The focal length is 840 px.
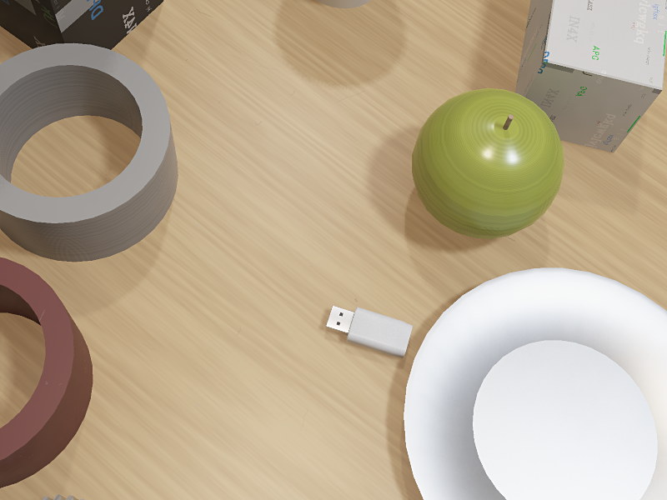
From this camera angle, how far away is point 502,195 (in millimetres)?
410

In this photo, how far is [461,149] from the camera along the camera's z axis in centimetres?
41.1

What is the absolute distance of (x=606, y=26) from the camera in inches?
17.66

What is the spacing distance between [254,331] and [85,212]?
0.340 feet

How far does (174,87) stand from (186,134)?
32mm

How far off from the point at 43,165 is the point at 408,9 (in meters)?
0.238

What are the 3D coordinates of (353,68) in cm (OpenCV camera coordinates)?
(1.2, -10.8, 50.5)

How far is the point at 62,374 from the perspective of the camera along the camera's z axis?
370 mm

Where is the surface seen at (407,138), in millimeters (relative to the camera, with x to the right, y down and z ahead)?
(43, -64, 489)

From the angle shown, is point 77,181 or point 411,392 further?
point 77,181

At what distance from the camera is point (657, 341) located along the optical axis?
439 mm

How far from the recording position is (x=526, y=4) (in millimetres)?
535

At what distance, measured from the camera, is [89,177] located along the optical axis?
1.515 ft

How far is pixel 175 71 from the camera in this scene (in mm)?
493

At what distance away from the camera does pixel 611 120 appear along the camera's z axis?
0.468 metres

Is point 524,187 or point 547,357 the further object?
point 547,357

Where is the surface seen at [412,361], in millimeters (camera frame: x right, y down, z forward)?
(41, 57, 436)

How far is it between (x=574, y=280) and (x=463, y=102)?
11.2 cm

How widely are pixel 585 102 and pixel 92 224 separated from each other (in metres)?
0.268

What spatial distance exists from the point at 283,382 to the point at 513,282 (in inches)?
5.14
